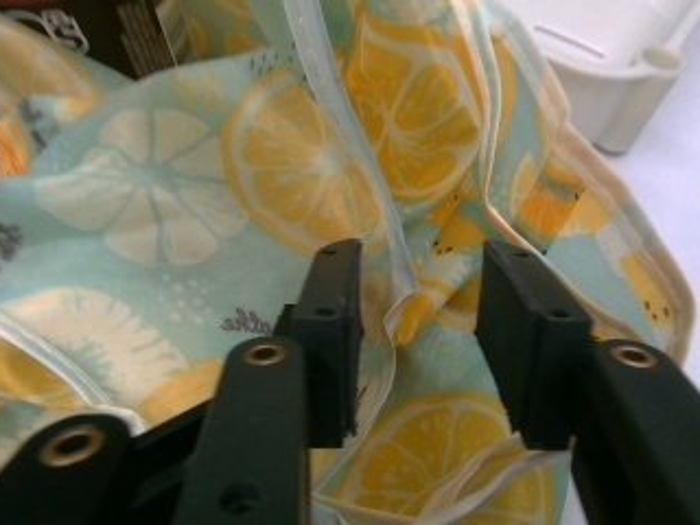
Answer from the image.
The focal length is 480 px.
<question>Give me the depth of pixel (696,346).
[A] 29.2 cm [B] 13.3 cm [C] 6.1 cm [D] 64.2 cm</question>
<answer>[B] 13.3 cm</answer>
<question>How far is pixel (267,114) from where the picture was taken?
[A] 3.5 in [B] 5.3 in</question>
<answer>[B] 5.3 in</answer>
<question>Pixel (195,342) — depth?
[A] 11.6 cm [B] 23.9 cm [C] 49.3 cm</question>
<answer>[A] 11.6 cm</answer>
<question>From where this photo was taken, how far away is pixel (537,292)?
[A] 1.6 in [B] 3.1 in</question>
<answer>[B] 3.1 in</answer>
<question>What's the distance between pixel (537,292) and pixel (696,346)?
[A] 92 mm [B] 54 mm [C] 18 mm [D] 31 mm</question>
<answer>[A] 92 mm</answer>
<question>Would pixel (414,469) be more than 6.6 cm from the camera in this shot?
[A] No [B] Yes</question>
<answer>[B] Yes</answer>
